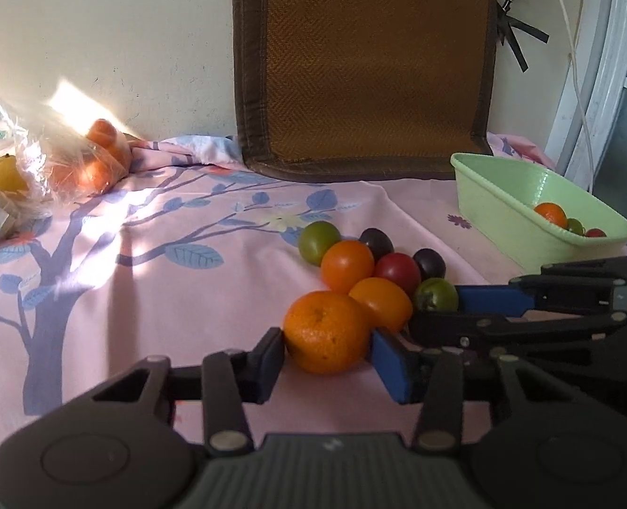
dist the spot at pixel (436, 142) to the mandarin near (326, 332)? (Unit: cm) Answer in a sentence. As the crow flies, the spot at pixel (436, 142) to the mandarin near (326, 332) is 42.6 cm.
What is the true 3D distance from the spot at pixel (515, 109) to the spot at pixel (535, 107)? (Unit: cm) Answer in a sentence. Taking depth into account, the spot at pixel (515, 109) and the spot at pixel (535, 107) are 6.6 cm apart.
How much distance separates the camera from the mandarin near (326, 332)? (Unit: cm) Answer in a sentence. By my estimate, the mandarin near (326, 332) is 14.0 cm from the camera.
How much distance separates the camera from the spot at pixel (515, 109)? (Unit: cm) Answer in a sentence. From the lens, the spot at pixel (515, 109) is about 53.3 cm away.
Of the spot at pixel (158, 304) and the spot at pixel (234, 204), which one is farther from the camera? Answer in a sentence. Between the spot at pixel (234, 204) and the spot at pixel (158, 304), the one lying at greater depth is the spot at pixel (234, 204).
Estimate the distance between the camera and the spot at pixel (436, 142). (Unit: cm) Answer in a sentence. By my estimate, the spot at pixel (436, 142) is 47.6 cm from the camera.
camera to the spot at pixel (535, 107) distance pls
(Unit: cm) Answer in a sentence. The distance between the camera and the spot at pixel (535, 107) comes out to 54.6 cm.
